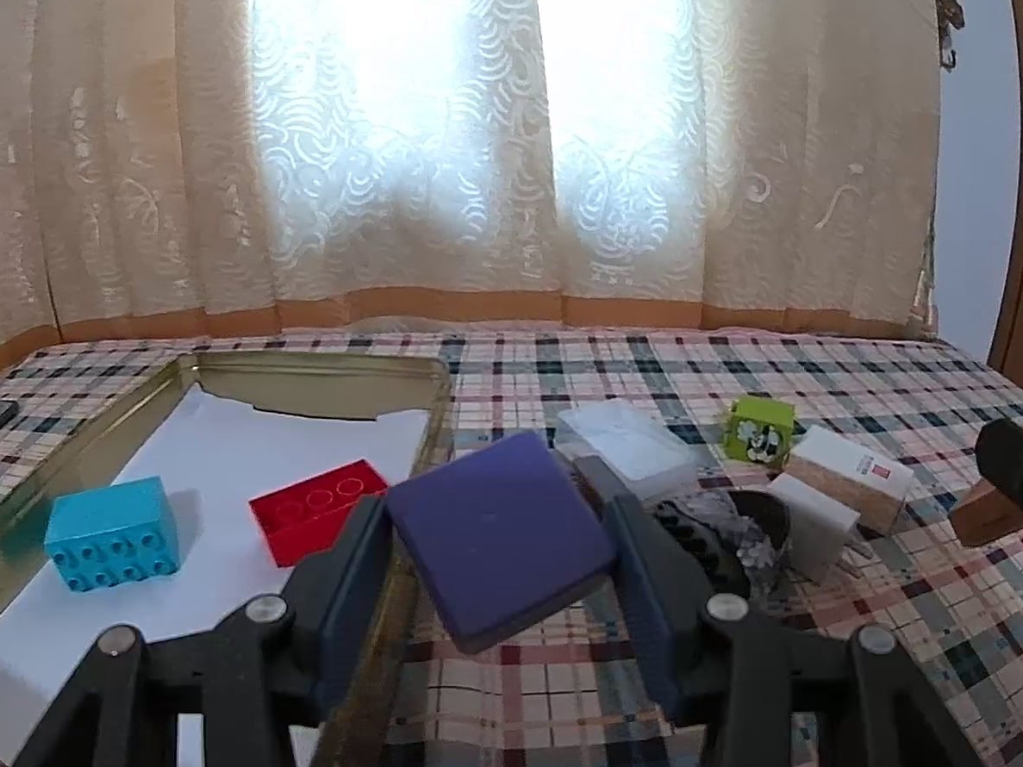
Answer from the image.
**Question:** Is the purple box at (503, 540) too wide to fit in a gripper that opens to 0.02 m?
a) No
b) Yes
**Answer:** b

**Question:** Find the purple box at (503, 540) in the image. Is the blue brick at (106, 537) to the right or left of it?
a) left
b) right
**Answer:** a

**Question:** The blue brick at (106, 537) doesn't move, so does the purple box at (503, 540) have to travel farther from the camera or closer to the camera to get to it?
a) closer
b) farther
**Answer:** b

